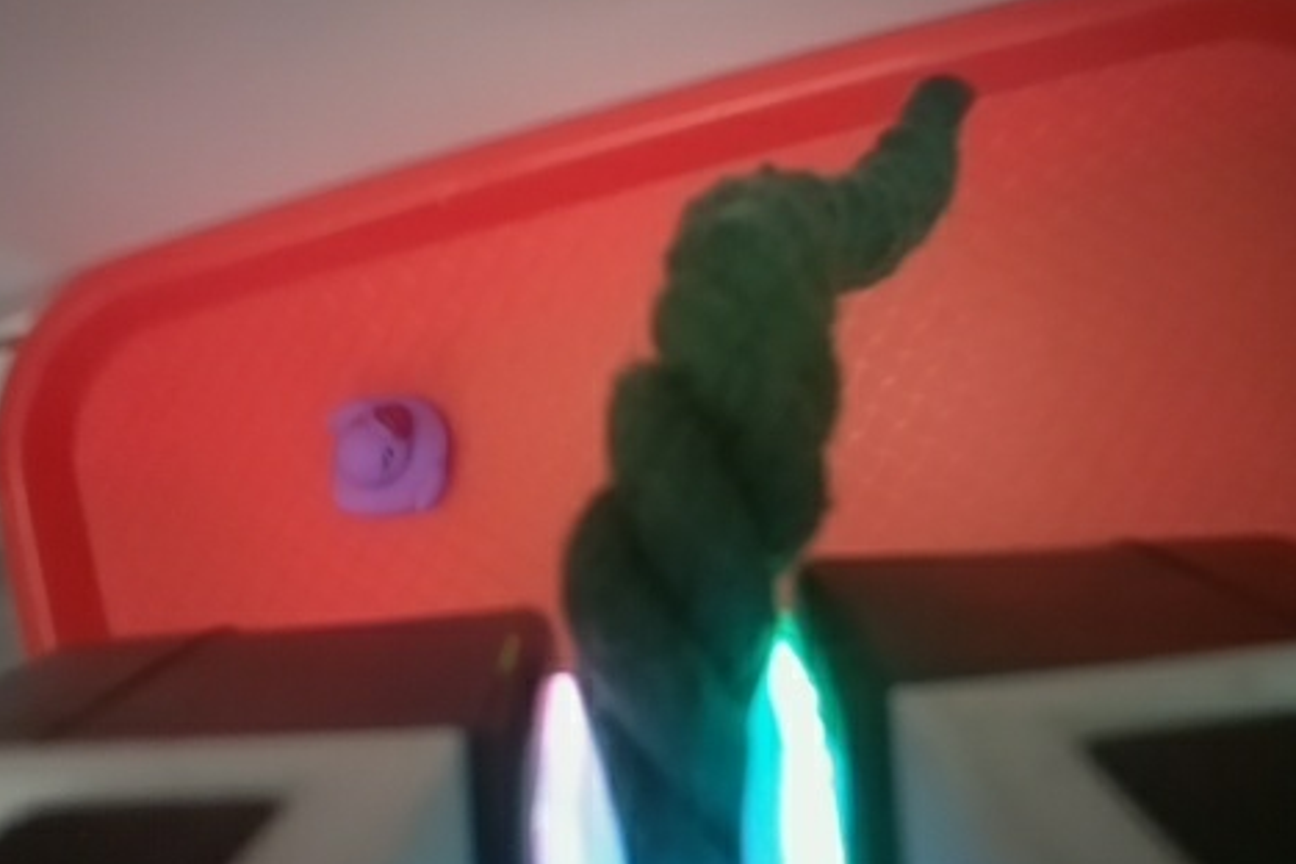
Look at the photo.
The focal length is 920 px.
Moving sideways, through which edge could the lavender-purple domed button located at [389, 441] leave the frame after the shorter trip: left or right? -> left
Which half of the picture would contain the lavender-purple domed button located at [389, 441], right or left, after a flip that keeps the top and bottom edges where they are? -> right
